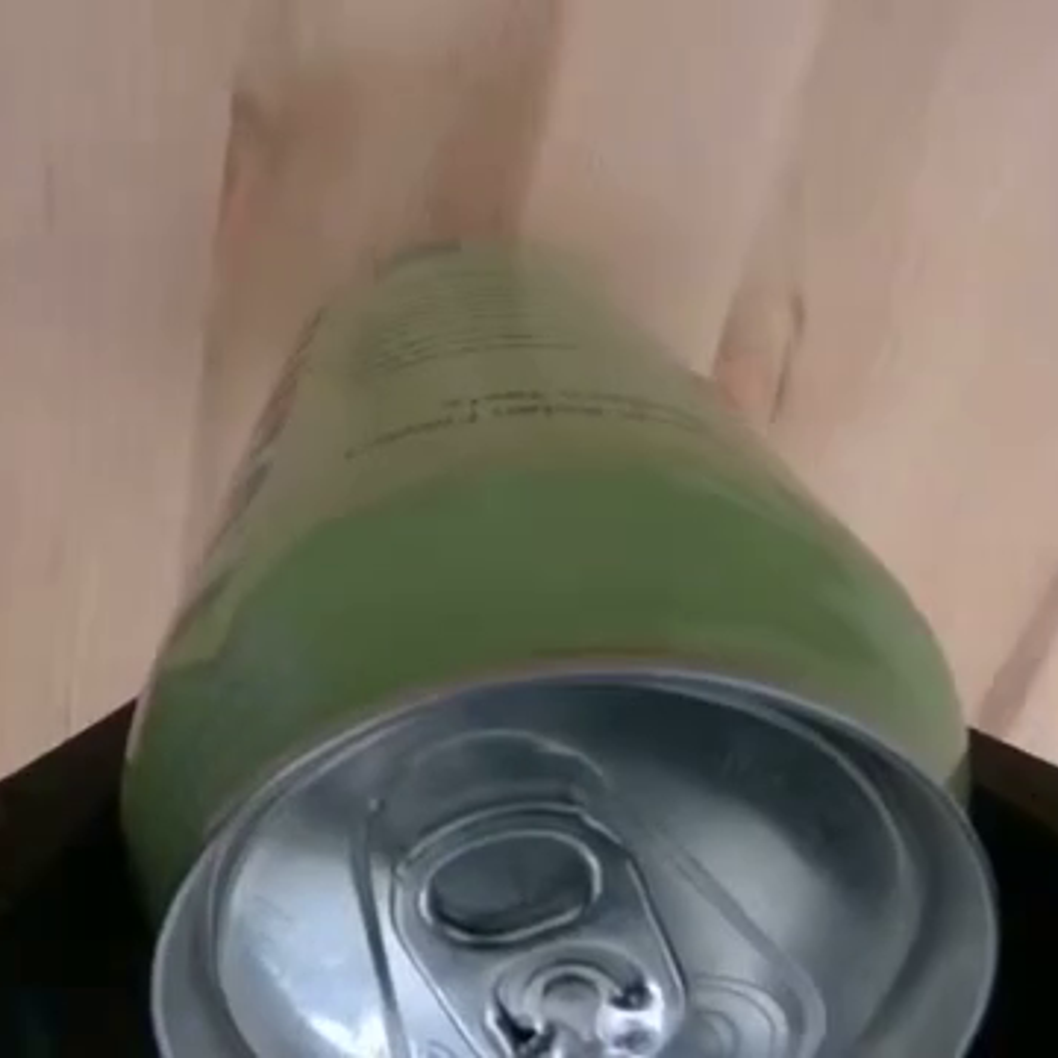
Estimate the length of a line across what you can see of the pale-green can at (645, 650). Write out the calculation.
Physical span ≈ 6.0 cm
Edge pixels: (163, 650), (938, 650)
Span in pixels = 938 − 163 = 775 px
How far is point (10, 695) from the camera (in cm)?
19.5
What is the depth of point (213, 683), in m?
0.067
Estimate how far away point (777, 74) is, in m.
0.155
